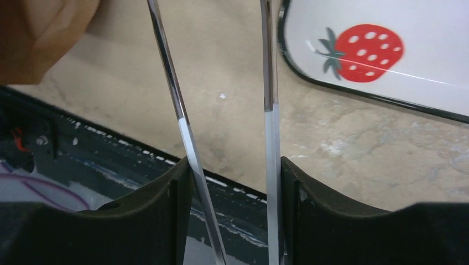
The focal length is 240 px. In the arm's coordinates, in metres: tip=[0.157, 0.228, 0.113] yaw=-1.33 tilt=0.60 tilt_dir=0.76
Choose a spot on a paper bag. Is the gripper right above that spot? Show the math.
Paper bag: pixel (43, 24)
Where the gripper would land: (270, 114)
Error right in the image ≈ -0.188 m
Error up in the image ≈ 0.085 m
Image right, in the arm's axes = (cos(yaw), sin(yaw)) = (cos(-1.33), sin(-1.33)) = (0.238, -0.971)
Image up, in the arm's axes = (-sin(yaw), cos(yaw)) = (0.971, 0.238)
Move = error right * image right + error up * image up = -0.188 * (0.238, -0.971) + 0.085 * (0.971, 0.238) = (0.038, 0.203) m
Goal = tip + move = (0.157, 0.228) + (0.038, 0.203) = (0.195, 0.431) m
Distance to move = sqrt(0.038^2 + 0.203^2) = 0.207 m
Lined up (within 0.02 m)? 0.207 >= 0.02, so no
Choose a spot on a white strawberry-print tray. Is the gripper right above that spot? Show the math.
White strawberry-print tray: pixel (381, 48)
Where the gripper would land: (270, 114)
Error right in the image ≈ 0.087 m
Error up in the image ≈ 0.064 m
Image right, in the arm's axes = (cos(yaw), sin(yaw)) = (cos(-1.33), sin(-1.33)) = (0.238, -0.971)
Image up, in the arm's axes = (-sin(yaw), cos(yaw)) = (0.971, 0.238)
Move = error right * image right + error up * image up = 0.087 * (0.238, -0.971) + 0.064 * (0.971, 0.238) = (0.083, -0.069) m
Goal = tip + move = (0.157, 0.228) + (0.083, -0.069) = (0.240, 0.159) m
Distance to move = sqrt(0.083^2 + (-0.069)^2) = 0.108 m
Lined up (within 0.02 m)? 0.108 >= 0.02, so no
